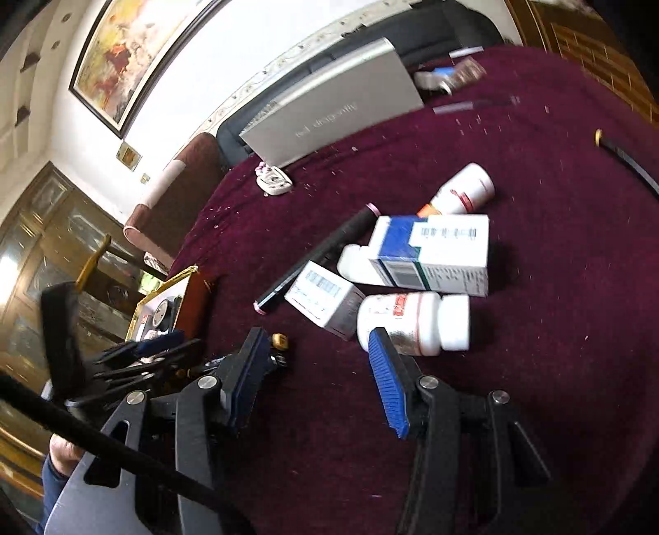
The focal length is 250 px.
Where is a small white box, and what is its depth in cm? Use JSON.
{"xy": [325, 296], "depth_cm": 16.3}
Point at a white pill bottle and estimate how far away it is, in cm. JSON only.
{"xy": [416, 321], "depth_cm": 11.7}
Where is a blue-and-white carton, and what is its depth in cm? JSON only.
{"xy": [433, 255], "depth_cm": 12.9}
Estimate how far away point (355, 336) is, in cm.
17.3
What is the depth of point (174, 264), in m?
0.53
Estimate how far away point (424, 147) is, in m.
0.23
